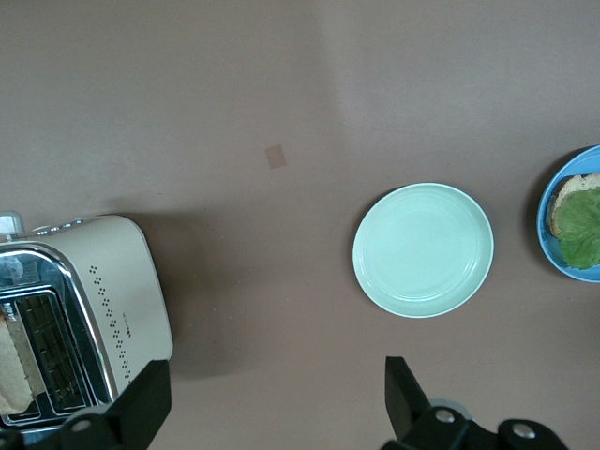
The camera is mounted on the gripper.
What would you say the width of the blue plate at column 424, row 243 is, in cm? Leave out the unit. 20.0
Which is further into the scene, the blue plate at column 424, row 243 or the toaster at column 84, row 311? blue plate
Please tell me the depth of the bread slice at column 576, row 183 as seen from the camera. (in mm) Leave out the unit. 494
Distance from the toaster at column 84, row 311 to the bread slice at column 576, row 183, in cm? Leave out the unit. 63.1
